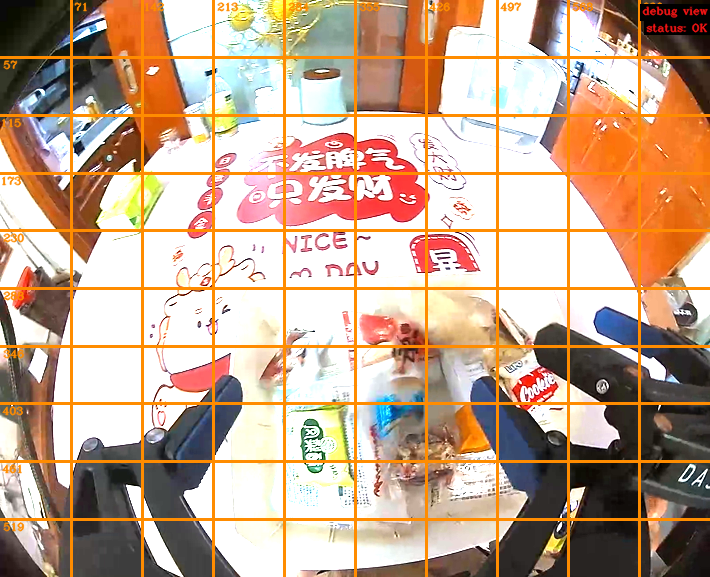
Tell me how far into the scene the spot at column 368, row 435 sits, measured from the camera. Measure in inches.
about 7.7 inches
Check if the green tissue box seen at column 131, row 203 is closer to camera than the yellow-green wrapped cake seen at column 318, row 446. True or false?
false
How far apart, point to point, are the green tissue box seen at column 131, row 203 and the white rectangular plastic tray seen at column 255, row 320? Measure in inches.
about 14.9 inches
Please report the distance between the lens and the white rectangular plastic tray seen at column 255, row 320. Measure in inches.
about 9.9 inches
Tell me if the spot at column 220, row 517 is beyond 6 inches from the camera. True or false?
true
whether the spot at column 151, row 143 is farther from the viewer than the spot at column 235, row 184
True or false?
true
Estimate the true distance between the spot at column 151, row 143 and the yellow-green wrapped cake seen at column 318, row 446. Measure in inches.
about 36.1 inches
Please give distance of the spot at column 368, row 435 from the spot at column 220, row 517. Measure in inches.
about 7.9 inches
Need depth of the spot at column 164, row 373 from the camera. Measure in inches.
about 10.7 inches
